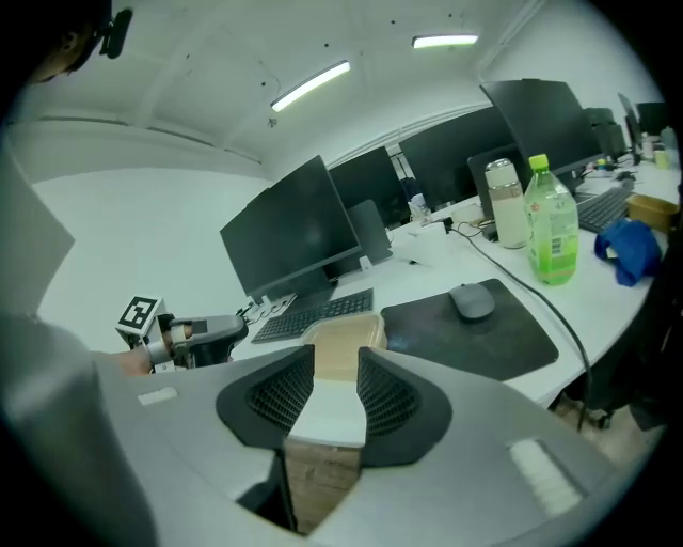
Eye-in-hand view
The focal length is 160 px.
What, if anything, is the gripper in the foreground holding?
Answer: Nothing that can be seen
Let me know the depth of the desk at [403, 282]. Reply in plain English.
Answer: Looks like 42.2 cm.
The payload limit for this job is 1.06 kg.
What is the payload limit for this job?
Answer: 1.06 kg
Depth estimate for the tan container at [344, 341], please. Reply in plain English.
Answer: Around 30.1 cm.
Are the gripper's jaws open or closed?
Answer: Open
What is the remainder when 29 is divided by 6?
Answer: The remainder is 5, because 6 times 4 is 24 and 29 minus 24 is 5.
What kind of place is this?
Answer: An office with computer desks
